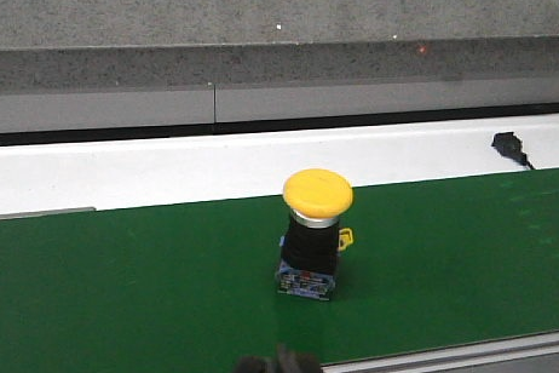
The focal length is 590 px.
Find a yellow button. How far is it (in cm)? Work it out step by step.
Location: (317, 194)
Endpoints: (283, 193), (352, 193)
Size in the image = 352 − 283 = 69 px
Real size ≈ 3.7 cm
Distance = focal length × real size / size in the image = 590 × 3.7 / 69 = 31.6 cm
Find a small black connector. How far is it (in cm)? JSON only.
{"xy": [506, 143], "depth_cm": 61.0}
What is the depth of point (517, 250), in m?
0.41
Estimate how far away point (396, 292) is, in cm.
37.7
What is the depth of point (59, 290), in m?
0.36
